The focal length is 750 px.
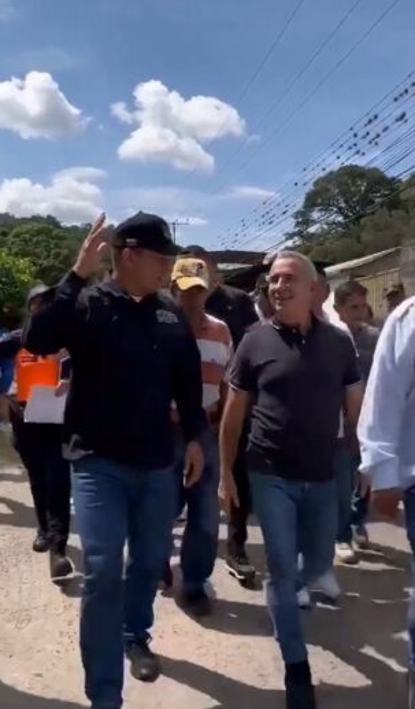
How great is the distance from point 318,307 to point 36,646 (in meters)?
2.29

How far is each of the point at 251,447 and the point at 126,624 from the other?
1.03 meters

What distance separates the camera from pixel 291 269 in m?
3.32

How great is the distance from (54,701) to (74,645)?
59cm

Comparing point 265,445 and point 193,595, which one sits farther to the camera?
point 193,595

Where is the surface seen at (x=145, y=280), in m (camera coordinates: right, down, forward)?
(-0.25, -0.29, 3.06)

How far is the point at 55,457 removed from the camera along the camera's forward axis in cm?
505

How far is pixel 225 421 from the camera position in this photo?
3.59 metres

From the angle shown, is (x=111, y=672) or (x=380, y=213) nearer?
(x=111, y=672)

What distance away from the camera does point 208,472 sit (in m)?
4.24

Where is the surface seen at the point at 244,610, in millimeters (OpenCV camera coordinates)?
(213, 1471, 4244)

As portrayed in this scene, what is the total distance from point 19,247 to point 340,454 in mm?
49270

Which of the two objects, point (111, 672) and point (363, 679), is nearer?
point (111, 672)

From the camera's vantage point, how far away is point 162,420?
3089 mm

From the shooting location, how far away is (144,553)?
127 inches

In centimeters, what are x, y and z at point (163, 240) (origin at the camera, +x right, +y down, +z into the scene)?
(-17, -45, 306)

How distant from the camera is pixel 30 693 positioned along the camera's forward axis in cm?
335

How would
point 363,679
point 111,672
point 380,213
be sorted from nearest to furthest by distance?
1. point 111,672
2. point 363,679
3. point 380,213

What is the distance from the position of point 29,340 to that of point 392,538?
3.83 meters

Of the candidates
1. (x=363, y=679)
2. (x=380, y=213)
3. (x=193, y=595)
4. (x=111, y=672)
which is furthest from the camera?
(x=380, y=213)

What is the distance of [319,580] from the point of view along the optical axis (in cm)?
417

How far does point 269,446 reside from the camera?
10.8 ft

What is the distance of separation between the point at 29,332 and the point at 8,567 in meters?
2.82
